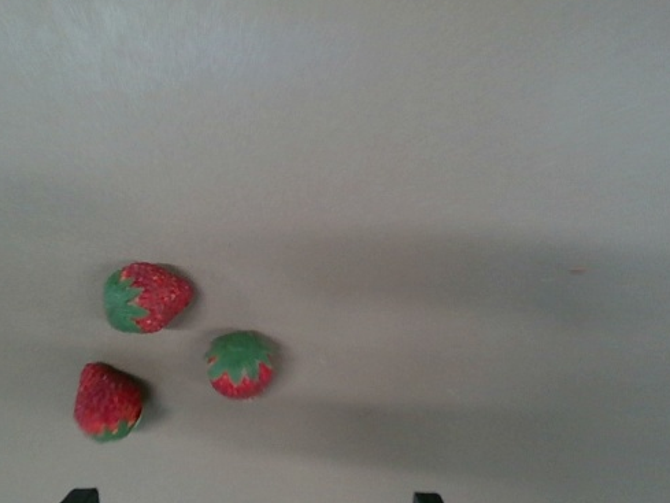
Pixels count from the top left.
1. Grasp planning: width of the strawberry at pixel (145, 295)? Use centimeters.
3.8 centimeters
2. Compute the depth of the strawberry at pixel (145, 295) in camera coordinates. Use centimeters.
22.8 centimeters.
